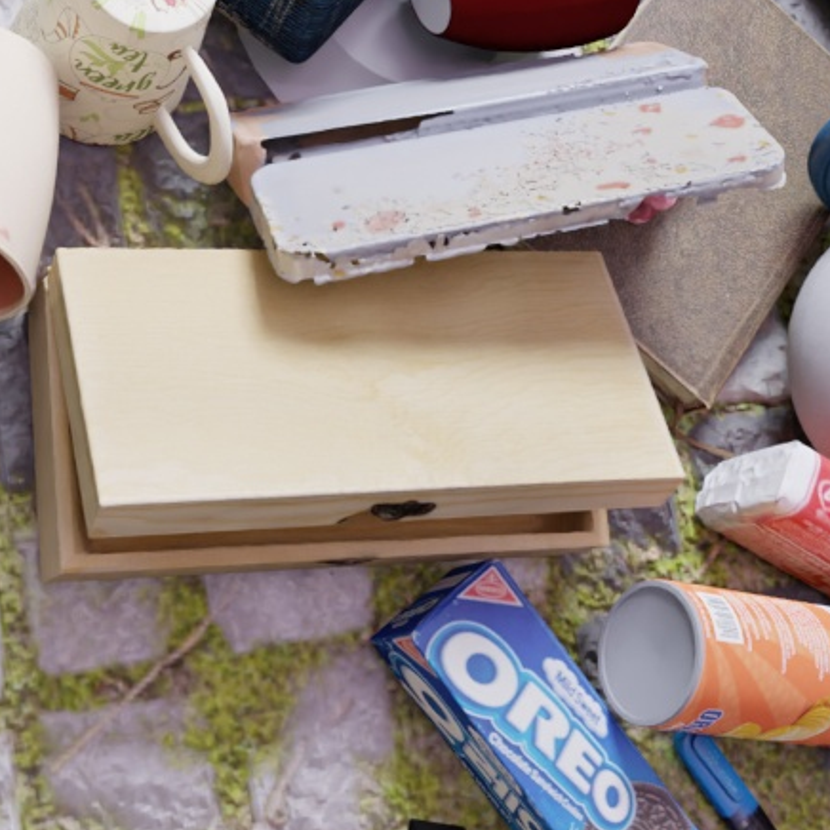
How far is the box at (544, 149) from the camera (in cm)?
74.8
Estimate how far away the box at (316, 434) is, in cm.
72.9
